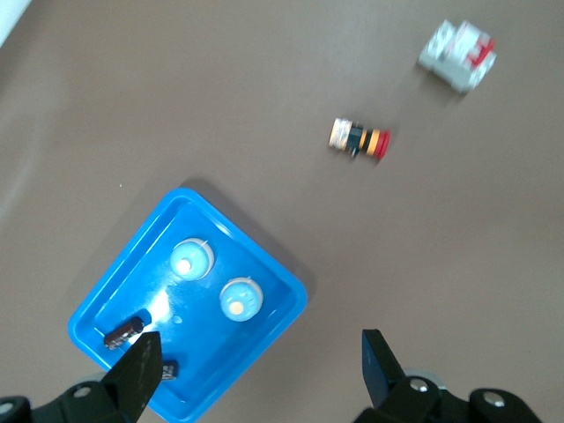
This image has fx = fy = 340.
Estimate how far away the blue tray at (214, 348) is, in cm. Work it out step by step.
True size ≈ 25.8 cm
Edge pixels: (119, 254), (249, 366)
Size in the image = sqrt((249 - 119)^2 + (366 - 254)^2) = 172 px
Depth = focal length * true size / size in the image = 340 * 25.8 / 172 = 51.0 cm
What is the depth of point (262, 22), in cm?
46.7
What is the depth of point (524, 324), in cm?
50.5
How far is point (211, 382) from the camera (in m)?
0.546
